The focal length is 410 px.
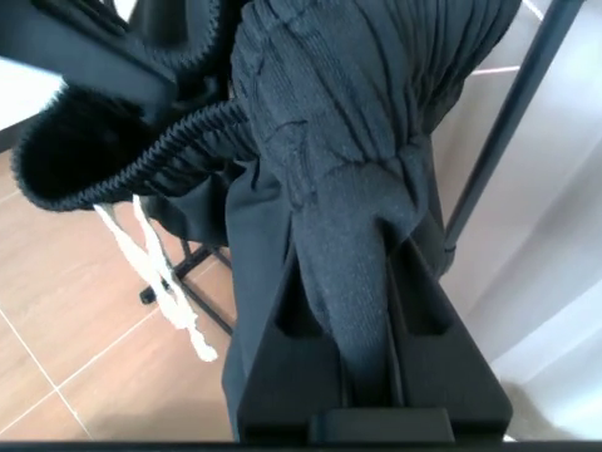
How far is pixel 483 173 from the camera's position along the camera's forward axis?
1.253 ft

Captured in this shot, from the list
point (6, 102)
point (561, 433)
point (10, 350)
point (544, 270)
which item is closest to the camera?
point (544, 270)

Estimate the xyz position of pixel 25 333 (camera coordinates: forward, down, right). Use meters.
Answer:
(1.310, 0.345, -0.882)

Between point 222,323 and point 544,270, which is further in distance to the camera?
point 222,323

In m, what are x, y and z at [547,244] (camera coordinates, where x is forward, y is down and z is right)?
(0.738, 0.035, 0.469)

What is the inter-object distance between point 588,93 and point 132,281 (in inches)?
55.72

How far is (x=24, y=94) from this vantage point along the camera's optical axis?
6.037 ft

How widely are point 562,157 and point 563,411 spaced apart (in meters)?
0.69

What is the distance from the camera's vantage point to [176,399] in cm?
121.2

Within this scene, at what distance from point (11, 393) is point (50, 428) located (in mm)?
171

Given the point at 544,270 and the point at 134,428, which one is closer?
the point at 544,270

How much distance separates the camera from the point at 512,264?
858 millimetres

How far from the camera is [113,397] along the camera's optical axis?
120.2cm

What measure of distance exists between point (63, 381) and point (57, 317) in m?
0.23

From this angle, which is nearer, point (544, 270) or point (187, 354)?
point (544, 270)

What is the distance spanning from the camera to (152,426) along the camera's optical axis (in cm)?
115.9

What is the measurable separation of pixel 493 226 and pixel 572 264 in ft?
0.51

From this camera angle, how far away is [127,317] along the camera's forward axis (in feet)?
4.51

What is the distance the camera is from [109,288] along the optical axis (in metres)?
1.44

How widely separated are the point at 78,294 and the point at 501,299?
1.34 meters

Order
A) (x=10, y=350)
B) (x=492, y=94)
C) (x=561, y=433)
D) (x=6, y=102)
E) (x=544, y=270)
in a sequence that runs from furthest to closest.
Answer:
(x=6, y=102) → (x=10, y=350) → (x=561, y=433) → (x=544, y=270) → (x=492, y=94)

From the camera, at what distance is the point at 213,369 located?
4.195 feet

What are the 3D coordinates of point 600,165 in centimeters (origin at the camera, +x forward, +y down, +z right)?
(58.0, -9.2, 45.1)
